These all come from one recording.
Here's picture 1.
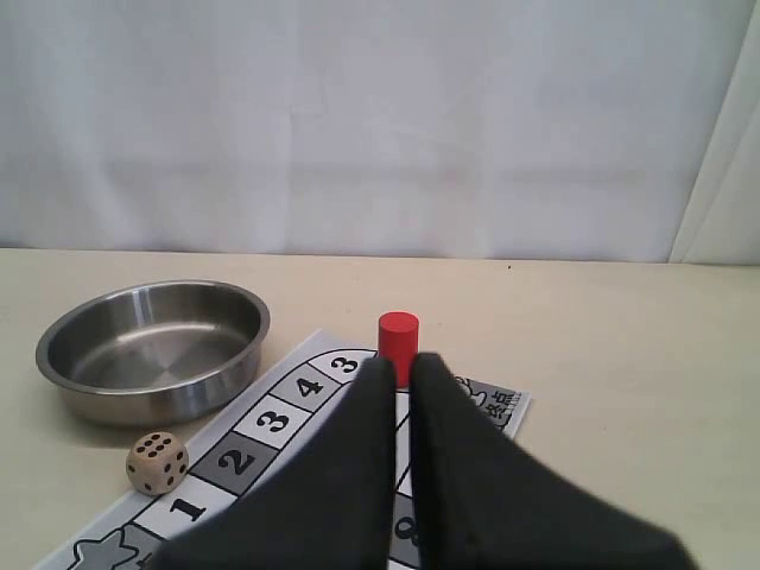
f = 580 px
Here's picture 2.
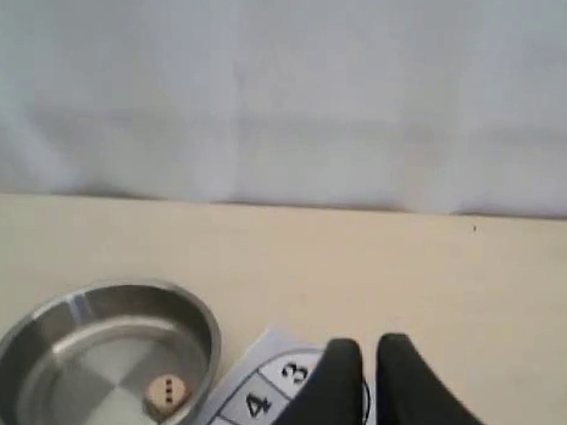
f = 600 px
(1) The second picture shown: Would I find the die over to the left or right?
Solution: Left.
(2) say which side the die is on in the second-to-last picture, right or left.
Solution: Left.
